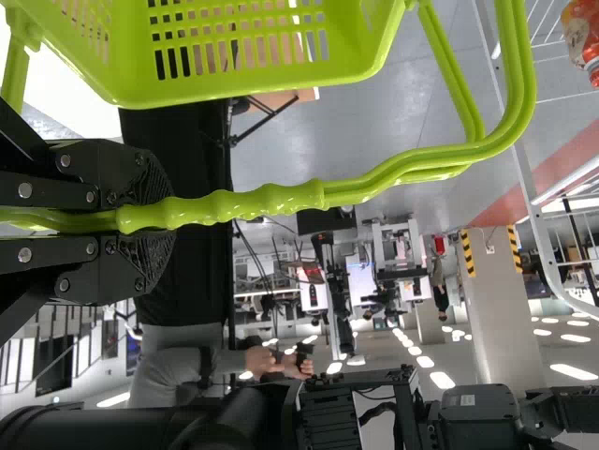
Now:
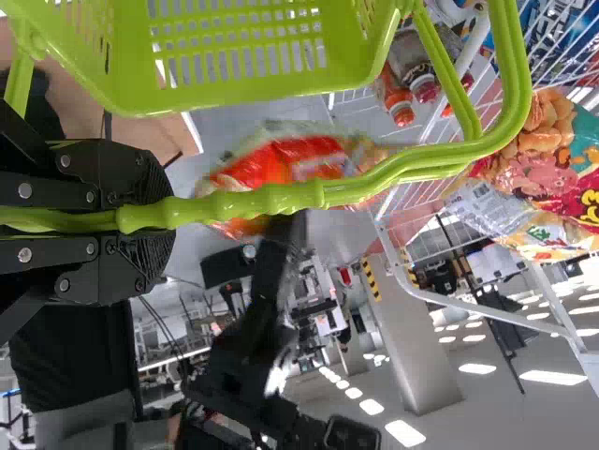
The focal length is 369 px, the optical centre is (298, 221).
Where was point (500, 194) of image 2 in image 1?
out of view
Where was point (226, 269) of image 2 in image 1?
[321, 219]
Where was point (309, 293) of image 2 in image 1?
[398, 257]
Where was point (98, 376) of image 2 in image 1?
[199, 305]
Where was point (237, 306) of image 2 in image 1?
[326, 256]
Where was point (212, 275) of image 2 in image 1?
[306, 223]
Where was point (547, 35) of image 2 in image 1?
out of view
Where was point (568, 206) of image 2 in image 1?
out of view
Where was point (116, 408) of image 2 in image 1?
[211, 336]
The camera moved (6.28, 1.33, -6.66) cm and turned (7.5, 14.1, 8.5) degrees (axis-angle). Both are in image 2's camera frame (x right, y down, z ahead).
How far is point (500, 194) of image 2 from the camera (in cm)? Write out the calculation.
In image 1: out of view, so can't triangulate
Depth ≈ 55.7 cm
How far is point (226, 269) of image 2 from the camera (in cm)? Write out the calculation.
In image 1: (321, 219)
Lens distortion: small
With the camera's turn undone = (321, 219) rotated by (-7.5, -14.1, -8.5) degrees = (233, 271)
Parallax in x = 233 − 226 = 7 px, too small to triangulate
Depth ≈ 343.1 cm
